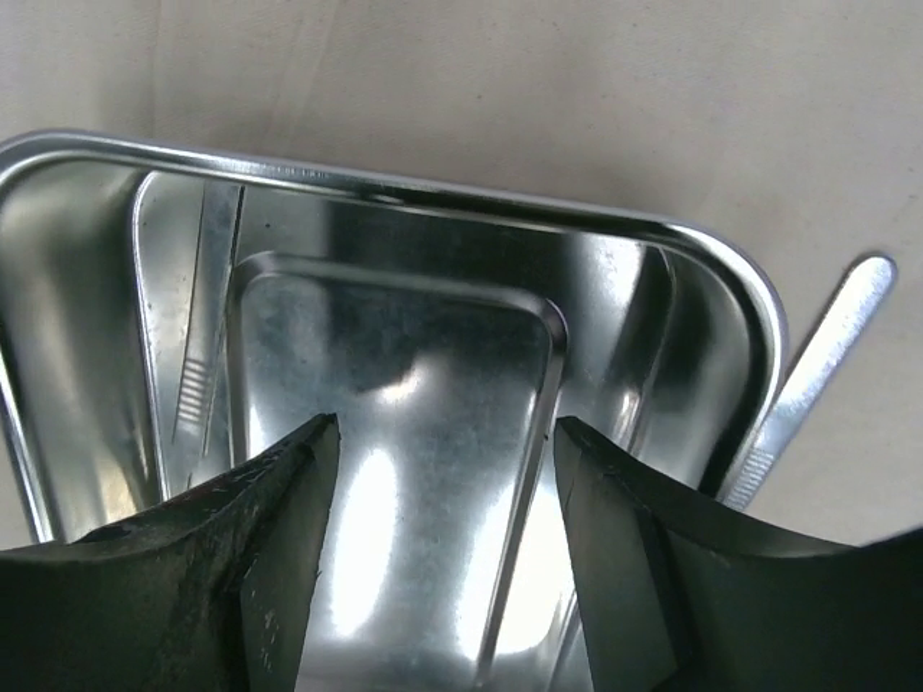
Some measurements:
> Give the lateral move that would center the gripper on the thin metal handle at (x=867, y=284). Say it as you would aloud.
Right: eleven centimetres
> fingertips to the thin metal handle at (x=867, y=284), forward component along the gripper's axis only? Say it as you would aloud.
Two centimetres
